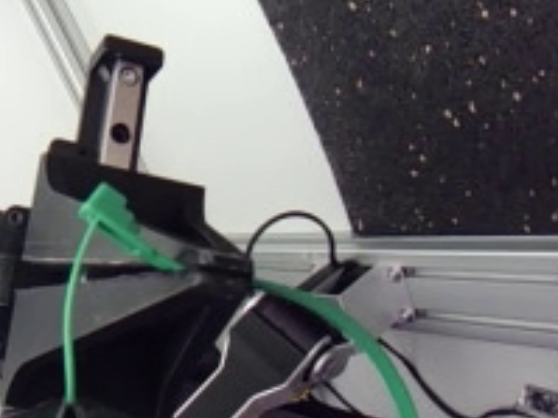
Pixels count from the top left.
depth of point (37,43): 79.9 centimeters.
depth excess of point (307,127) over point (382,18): 13.0 centimeters.
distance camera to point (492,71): 41.4 centimeters.
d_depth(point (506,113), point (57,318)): 28.3 centimeters.
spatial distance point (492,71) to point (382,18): 9.2 centimeters.
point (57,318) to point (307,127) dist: 46.5 centimeters.
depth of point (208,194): 75.7 centimeters.
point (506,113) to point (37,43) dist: 62.9 centimeters.
